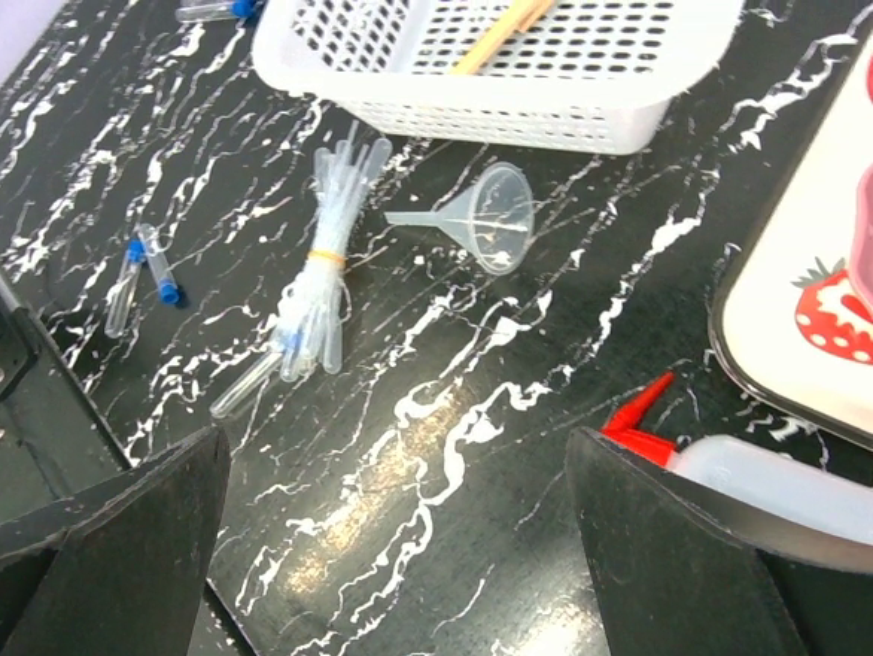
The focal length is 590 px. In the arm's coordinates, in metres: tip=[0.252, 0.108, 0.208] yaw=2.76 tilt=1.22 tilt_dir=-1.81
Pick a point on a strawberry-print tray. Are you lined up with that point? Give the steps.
Strawberry-print tray: pixel (791, 327)
Where the gripper would land, going straight down: (529, 502)
Error right in the picture ≈ 0.139 m
Error up in the picture ≈ 0.080 m
Picture right, in the arm's axes = (cos(yaw), sin(yaw)) = (cos(2.76), sin(2.76)) = (-0.928, 0.372)
Picture up, in the arm's axes = (-sin(yaw), cos(yaw)) = (-0.372, -0.928)
Move = error right × picture right + error up × picture up = 0.139 × (-0.928, 0.372) + 0.080 × (-0.372, -0.928) = (-0.159, -0.023) m
New position = tip + move = (0.252, 0.108) + (-0.159, -0.023) = (0.093, 0.085) m
Length of the move = √((-0.159)² + (-0.023)²) = 0.161 m
Lined up (within 0.02 m)? 0.161 ≥ 0.02, so no
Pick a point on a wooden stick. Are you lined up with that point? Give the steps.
Wooden stick: pixel (483, 48)
Where the gripper would land, going straight down: (529, 502)
Error right in the picture ≈ -0.004 m
Error up in the picture ≈ 0.298 m
Picture right, in the arm's axes = (cos(yaw), sin(yaw)) = (cos(2.76), sin(2.76)) = (-0.928, 0.372)
Picture up, in the arm's axes = (-sin(yaw), cos(yaw)) = (-0.372, -0.928)
Move = error right × picture right + error up × picture up = -0.004 × (-0.928, 0.372) + 0.298 × (-0.372, -0.928) = (-0.107, -0.278) m
New position = tip + move = (0.252, 0.108) + (-0.107, -0.278) = (0.145, -0.170) m
Length of the move = √((-0.107)² + (-0.278)²) = 0.298 m
Lined up (within 0.02 m)? 0.298 ≥ 0.02, so no
